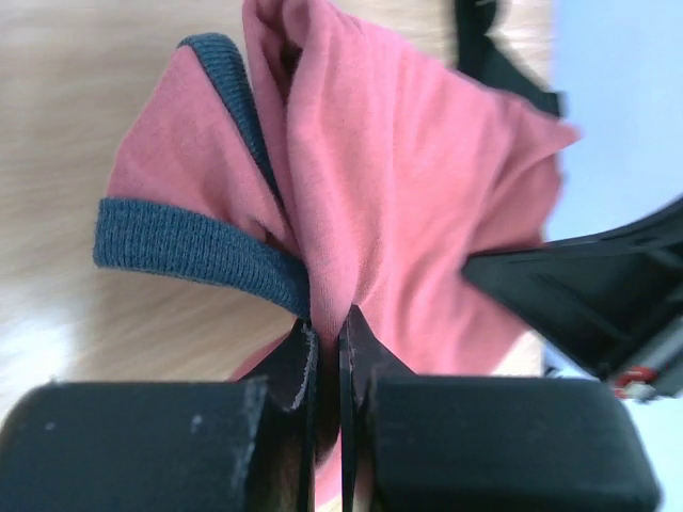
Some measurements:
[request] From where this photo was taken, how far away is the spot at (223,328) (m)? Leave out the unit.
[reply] 0.269
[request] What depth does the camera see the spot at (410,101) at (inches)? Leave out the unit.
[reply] 6.8
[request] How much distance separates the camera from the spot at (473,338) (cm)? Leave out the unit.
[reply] 21.6
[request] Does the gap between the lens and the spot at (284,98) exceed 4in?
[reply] Yep
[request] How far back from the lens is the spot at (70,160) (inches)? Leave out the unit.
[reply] 7.9
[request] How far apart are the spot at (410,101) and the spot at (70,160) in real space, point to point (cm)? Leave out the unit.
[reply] 16.3
